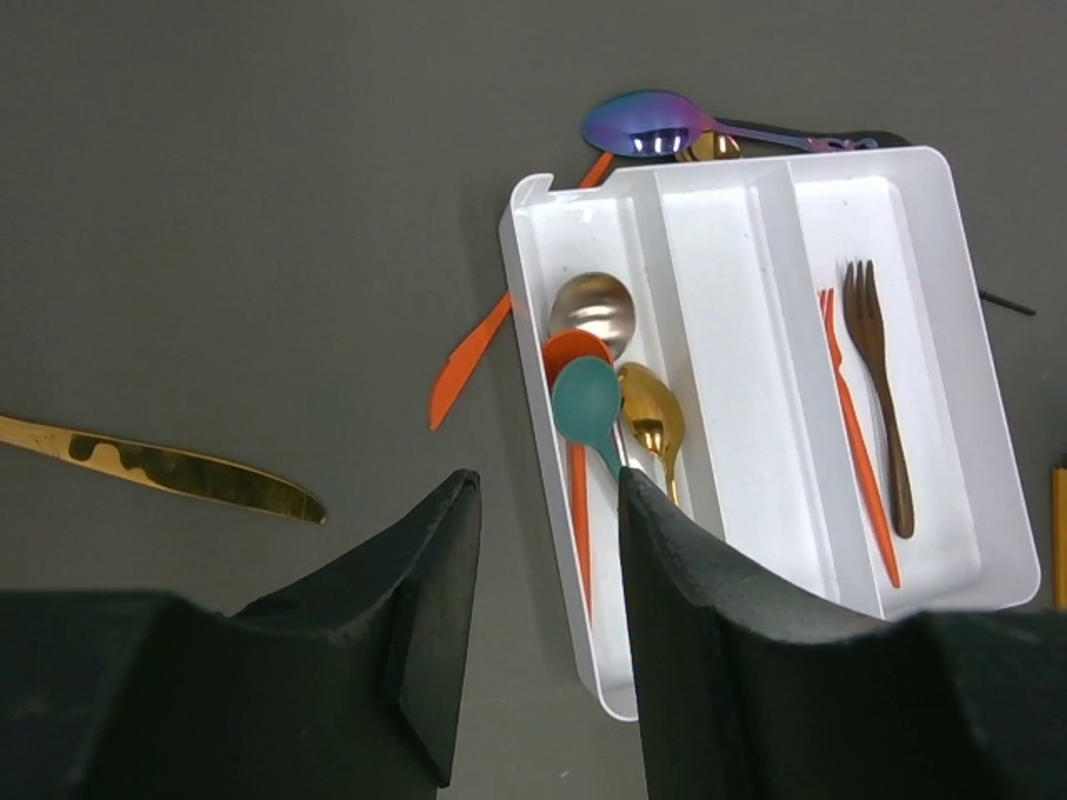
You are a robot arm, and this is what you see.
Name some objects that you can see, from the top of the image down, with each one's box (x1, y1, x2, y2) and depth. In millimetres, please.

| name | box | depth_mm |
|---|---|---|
| purple iridescent spoon | [582, 90, 907, 158] | 375 |
| gold spoon | [675, 132, 742, 162] | 374 |
| white cutlery tray | [500, 147, 1040, 720] | 375 |
| orange spoon | [428, 152, 614, 430] | 340 |
| brown fork | [842, 260, 915, 538] | 390 |
| silver spoon | [549, 272, 635, 360] | 328 |
| orange fork | [819, 288, 900, 588] | 375 |
| orange spoon | [542, 330, 612, 617] | 324 |
| teal spoon | [552, 357, 622, 480] | 319 |
| gold spoon | [619, 362, 685, 505] | 344 |
| gold knife | [0, 417, 325, 523] | 304 |

